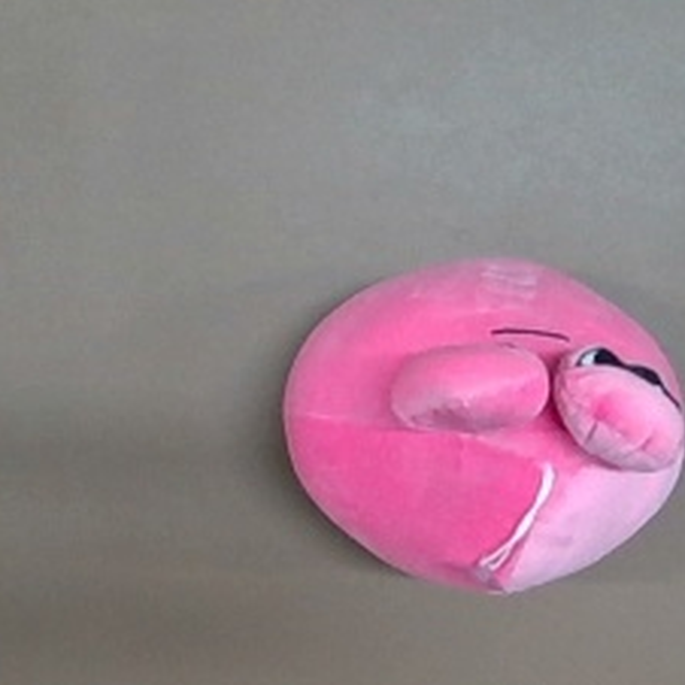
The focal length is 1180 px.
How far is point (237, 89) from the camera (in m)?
0.592
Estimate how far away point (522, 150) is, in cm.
59.5
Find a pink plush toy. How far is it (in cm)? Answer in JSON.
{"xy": [483, 413], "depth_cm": 44.4}
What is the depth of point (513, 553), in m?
0.503
